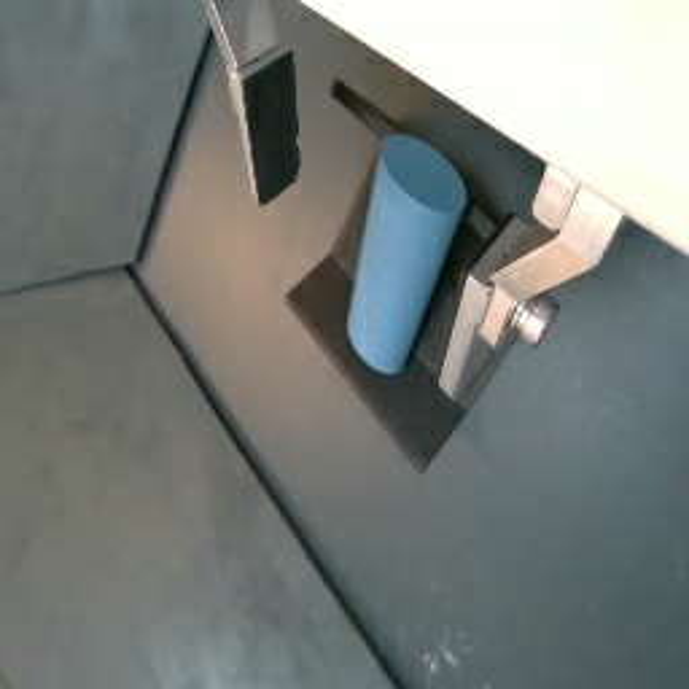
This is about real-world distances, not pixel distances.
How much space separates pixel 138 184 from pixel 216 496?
0.217 m

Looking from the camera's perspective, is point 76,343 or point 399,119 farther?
point 76,343

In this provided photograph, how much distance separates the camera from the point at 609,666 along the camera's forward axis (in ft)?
0.759

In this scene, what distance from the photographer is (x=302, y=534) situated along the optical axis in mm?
335

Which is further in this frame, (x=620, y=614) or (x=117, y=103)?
(x=117, y=103)

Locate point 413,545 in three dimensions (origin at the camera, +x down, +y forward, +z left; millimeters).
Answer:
(103, 286, -52)

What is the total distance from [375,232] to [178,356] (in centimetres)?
24.6

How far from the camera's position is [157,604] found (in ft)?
1.016

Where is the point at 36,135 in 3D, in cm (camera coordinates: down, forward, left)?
(-13.0, 34.7, 25.1)

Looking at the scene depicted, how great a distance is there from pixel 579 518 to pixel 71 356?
1.343ft

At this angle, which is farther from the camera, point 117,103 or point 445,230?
point 117,103

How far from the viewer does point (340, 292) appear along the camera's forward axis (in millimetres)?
278

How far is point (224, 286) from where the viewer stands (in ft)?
1.156

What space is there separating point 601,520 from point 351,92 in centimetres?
21.5

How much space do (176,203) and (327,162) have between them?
6.25 inches

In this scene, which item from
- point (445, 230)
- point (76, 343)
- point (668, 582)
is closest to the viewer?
point (445, 230)

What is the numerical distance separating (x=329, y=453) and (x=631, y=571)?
0.189m

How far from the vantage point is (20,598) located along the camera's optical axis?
0.312m

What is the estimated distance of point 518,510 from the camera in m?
0.248

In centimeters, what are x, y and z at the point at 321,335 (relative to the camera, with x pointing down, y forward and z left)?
(-0.4, 26.5, 1.0)

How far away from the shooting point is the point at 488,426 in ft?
0.829

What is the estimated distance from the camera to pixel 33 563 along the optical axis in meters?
0.320

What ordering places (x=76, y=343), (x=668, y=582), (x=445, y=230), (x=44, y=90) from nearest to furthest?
(x=445, y=230)
(x=668, y=582)
(x=44, y=90)
(x=76, y=343)
